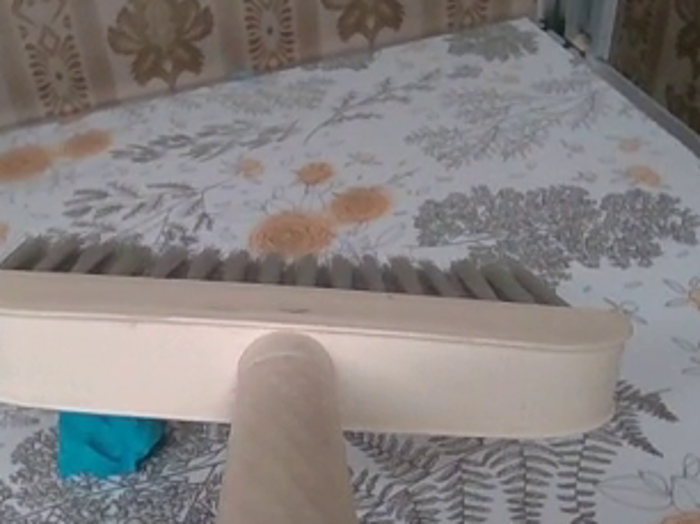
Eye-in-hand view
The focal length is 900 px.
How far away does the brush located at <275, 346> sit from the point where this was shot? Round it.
That's 7 inches.
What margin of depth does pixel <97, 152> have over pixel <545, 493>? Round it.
About 8 inches.
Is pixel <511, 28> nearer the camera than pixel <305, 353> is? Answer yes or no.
no
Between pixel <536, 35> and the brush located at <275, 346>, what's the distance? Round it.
Just about 19 inches.
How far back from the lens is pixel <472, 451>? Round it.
Maybe 13 inches.
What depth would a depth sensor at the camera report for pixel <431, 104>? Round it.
About 21 inches from the camera.
